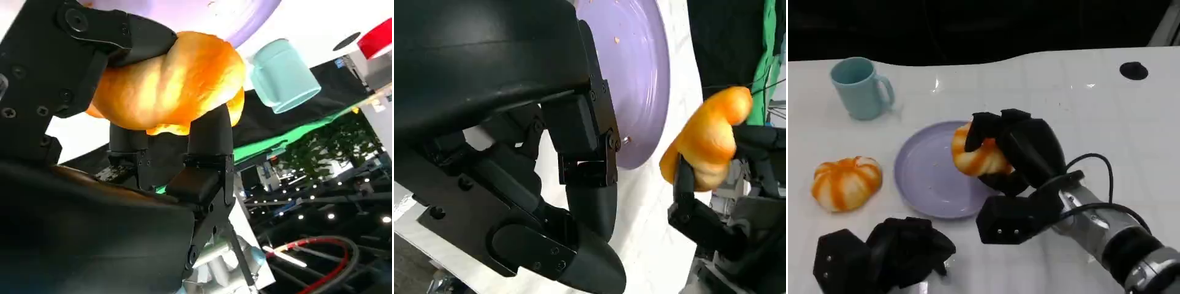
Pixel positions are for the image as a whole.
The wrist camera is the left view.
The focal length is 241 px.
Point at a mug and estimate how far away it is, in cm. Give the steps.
Position in the image: (282, 73)
Edges: (257, 91), (304, 61)
Size in the image = √((304 − 257)² + (91 − 61)²) = 56 px
Real size ≈ 8.3 cm
Depth = focal length × real size / size in the image = 241 × 8.3 / 56 = 35.7 cm
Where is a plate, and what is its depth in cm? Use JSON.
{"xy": [203, 12], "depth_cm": 22.9}
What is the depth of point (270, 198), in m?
5.553
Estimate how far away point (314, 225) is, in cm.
505.5
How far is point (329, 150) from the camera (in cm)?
407.3
